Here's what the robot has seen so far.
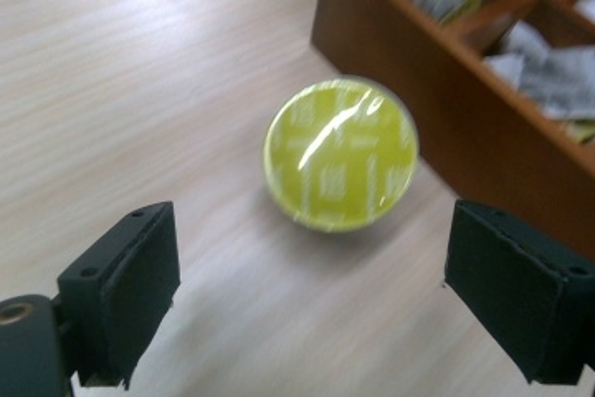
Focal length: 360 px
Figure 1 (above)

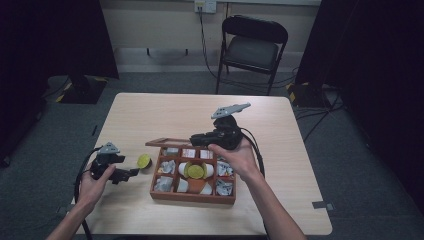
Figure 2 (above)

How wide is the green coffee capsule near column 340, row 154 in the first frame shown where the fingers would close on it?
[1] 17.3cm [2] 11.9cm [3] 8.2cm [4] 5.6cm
4

